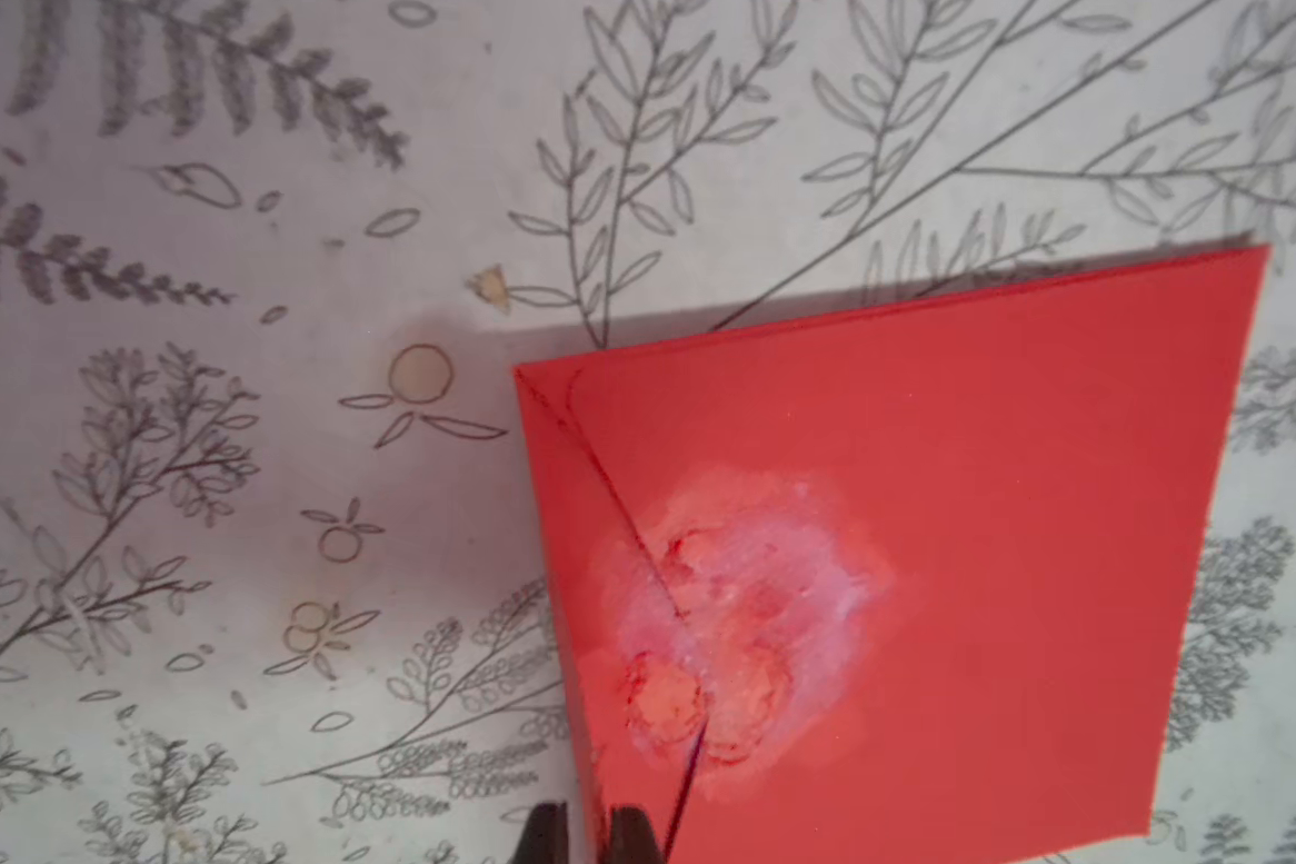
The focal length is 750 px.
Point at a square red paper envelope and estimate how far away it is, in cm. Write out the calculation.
Location: (876, 516)
Edges: (563, 661), (1198, 557)
Size in pixels = sqrt((1198 - 563)^2 + (661 - 557)^2) = 643 px
True size: about 10.6 cm
Distance from the camera = focal length * true size / size in pixels = 750 * 10.6 / 643 = 12.4 cm
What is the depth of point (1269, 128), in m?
0.10
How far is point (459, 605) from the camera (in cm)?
11.1
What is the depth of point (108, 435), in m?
0.10
